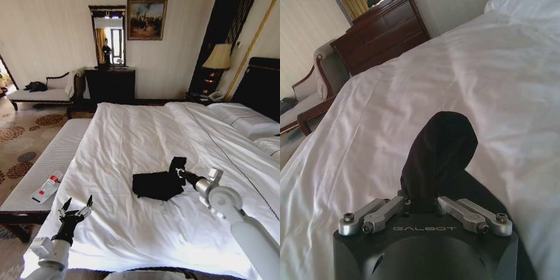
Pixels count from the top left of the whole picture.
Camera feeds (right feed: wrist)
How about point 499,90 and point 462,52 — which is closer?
point 499,90

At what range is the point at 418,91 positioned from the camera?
0.82 metres

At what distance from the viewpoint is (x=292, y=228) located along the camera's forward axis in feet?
1.76

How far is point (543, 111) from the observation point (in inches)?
18.11

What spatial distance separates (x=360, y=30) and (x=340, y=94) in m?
1.75

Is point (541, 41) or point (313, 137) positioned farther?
point (313, 137)

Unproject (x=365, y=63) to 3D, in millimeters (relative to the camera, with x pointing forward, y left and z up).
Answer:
(2987, 723, 1009)

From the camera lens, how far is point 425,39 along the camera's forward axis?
9.156 feet

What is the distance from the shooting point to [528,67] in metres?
0.61

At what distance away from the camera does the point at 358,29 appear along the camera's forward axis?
9.050 ft

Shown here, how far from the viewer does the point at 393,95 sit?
918 mm

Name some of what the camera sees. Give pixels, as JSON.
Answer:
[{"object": "clothes", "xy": [439, 152]}]

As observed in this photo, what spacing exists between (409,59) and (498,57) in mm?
607

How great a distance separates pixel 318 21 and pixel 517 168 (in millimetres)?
3601

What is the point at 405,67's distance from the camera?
114.1cm

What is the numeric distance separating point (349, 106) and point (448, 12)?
8.600 ft

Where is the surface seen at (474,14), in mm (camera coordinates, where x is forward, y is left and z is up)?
(3046, -723, 1656)

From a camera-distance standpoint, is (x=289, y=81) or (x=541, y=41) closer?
(x=541, y=41)
